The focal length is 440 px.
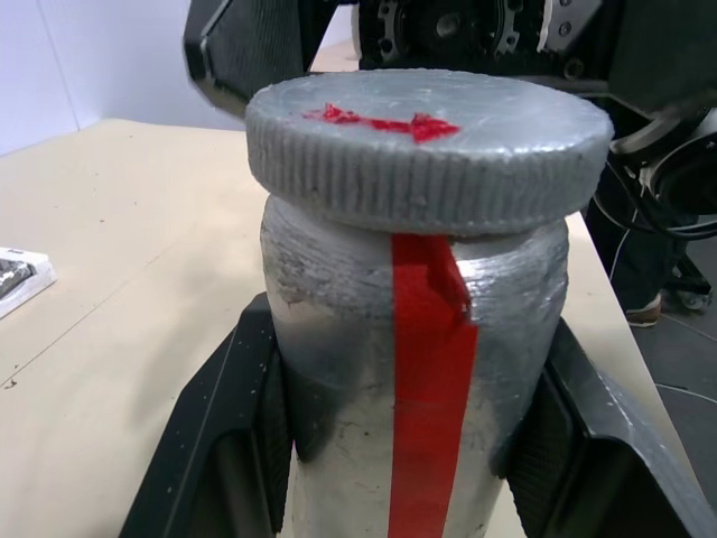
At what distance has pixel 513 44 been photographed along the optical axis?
129mm

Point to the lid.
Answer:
(426,140)

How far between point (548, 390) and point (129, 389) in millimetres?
279

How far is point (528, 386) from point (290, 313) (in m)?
0.036

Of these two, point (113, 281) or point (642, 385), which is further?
point (113, 281)

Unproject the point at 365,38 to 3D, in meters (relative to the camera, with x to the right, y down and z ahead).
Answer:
(0.002, -0.069, 0.131)

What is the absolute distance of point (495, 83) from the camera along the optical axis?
7.5cm

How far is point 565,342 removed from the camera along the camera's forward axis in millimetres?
70

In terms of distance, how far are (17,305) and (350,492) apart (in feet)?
1.229

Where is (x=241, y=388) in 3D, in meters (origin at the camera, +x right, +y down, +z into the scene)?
(-0.017, 0.017, 0.063)

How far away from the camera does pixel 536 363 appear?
0.205ft

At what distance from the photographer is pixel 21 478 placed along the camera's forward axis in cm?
22.7

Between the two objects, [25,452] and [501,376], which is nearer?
[501,376]

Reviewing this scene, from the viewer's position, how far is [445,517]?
73 millimetres

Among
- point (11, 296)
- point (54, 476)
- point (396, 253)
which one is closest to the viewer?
point (396, 253)

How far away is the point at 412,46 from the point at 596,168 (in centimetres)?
9.3

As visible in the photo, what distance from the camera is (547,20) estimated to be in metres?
0.125

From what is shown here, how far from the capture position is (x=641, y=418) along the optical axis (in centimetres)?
6.0
